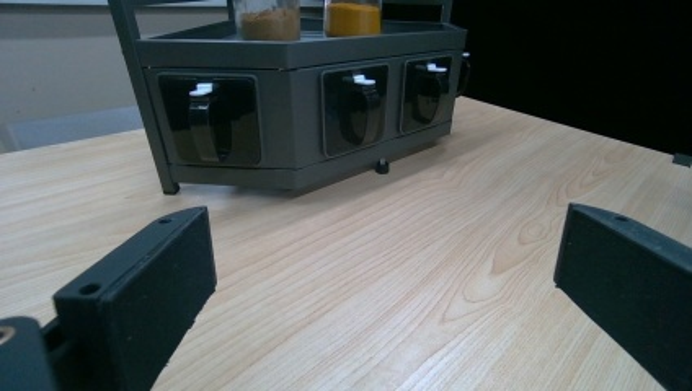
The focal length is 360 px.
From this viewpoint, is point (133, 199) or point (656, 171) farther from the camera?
point (656, 171)

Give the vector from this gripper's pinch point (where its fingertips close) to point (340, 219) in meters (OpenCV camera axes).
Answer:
(-0.016, 0.018, 0.279)

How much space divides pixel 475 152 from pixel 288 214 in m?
0.36

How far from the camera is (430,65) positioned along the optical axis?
44.4 cm

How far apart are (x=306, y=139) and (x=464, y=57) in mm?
297

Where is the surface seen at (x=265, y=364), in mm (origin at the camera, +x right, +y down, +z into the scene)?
(-54, 111, 234)

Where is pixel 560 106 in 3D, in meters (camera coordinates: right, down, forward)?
(0.601, -0.251, 0.988)

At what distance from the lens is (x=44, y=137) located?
4.253ft

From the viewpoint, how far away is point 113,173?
45.6 centimetres

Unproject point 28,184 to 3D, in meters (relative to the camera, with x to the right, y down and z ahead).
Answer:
(-0.379, -0.013, 0.419)

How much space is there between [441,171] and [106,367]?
0.49m

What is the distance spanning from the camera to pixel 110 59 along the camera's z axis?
4.469ft

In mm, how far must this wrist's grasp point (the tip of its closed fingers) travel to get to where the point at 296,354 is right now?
168

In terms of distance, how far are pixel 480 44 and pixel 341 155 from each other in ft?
3.13

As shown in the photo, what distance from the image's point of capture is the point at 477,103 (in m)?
0.89

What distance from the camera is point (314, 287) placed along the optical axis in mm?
298

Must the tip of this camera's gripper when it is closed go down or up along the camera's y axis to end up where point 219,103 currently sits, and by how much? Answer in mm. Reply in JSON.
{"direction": "up", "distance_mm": 93}

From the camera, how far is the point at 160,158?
383 mm

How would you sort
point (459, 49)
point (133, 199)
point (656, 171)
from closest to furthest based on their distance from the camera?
point (133, 199) → point (459, 49) → point (656, 171)

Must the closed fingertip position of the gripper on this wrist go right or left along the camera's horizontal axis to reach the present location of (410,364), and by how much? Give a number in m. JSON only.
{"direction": "right", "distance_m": 0.034}

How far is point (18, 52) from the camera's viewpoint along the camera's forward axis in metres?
1.18

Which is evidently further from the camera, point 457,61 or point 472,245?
point 457,61

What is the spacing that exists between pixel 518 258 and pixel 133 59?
1.333ft

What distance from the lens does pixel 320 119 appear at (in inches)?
14.72

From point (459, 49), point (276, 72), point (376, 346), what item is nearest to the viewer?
point (376, 346)

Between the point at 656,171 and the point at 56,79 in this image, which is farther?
the point at 56,79

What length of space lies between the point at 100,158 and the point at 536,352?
56.1 cm
